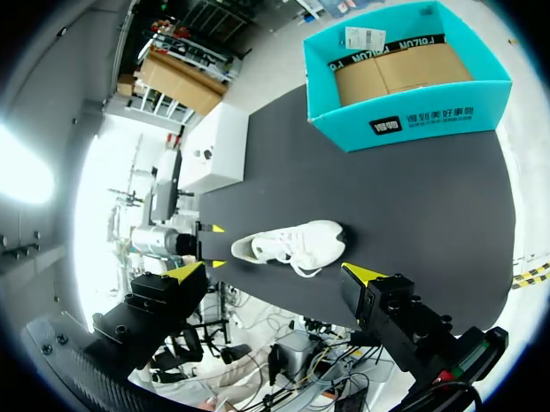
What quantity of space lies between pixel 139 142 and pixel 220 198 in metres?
3.931

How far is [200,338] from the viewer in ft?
7.207

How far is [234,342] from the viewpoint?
1.798 meters

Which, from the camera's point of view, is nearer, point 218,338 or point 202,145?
point 202,145

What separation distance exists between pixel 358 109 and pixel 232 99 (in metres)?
2.999

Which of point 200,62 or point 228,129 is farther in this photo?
point 200,62

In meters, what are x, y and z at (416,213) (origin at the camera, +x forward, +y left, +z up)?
(0.286, -0.273, -0.016)

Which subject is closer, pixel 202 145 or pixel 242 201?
pixel 242 201

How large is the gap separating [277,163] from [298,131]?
12.0 cm

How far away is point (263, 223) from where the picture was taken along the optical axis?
0.584 meters

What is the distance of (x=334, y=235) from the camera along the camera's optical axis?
0.357 meters

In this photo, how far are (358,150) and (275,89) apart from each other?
6.452ft

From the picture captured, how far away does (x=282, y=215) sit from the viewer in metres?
0.532

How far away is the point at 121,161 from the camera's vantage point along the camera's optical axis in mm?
3466

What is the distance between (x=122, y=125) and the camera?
3.406 metres

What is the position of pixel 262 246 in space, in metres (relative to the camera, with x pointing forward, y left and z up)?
(0.429, 0.029, -0.095)

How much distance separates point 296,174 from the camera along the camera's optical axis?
515 millimetres
